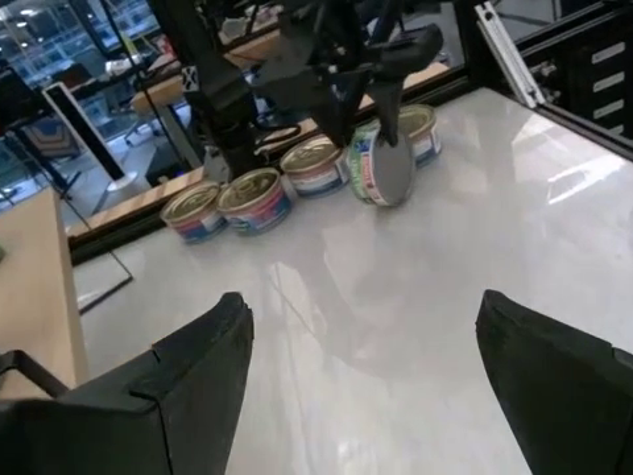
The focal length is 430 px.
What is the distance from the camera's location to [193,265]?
0.520 metres

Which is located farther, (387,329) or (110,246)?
(110,246)

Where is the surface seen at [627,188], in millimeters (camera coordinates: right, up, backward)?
(257, 41, -346)

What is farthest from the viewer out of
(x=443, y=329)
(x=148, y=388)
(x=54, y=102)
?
(x=54, y=102)

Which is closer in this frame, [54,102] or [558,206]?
[558,206]

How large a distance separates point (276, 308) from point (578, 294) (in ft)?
0.807

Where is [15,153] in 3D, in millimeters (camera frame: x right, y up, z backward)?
(-2808, 780, -4005)

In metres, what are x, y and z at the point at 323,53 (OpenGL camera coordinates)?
(0.006, 0.144, -0.334)

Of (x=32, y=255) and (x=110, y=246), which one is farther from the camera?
(x=110, y=246)

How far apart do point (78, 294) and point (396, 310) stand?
0.451 metres

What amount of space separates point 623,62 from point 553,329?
69.2 cm

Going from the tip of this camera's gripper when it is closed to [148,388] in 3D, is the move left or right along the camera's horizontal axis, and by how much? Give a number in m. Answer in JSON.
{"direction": "left", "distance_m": 0.036}

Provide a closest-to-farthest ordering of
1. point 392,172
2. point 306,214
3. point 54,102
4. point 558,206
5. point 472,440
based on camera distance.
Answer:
point 472,440 → point 558,206 → point 392,172 → point 306,214 → point 54,102

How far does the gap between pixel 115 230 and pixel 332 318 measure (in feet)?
1.514

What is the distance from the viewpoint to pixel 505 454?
0.751ft

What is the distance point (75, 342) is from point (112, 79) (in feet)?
13.714

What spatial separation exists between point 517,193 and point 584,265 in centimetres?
10.9

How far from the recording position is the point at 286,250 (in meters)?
0.468

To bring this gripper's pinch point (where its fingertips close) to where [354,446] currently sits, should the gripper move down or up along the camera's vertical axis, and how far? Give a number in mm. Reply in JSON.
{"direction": "down", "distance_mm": 112}

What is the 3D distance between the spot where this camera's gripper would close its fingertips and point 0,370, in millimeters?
123

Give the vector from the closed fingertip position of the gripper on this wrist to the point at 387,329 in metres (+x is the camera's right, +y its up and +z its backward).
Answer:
(0.043, -0.051, -0.221)

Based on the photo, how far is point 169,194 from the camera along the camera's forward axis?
0.689 m

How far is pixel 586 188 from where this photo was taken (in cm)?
36.5

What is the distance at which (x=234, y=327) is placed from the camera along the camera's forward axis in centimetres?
8.7

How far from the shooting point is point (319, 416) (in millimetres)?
293

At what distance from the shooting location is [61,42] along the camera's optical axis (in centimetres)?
373.7

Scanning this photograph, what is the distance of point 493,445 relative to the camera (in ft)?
0.770
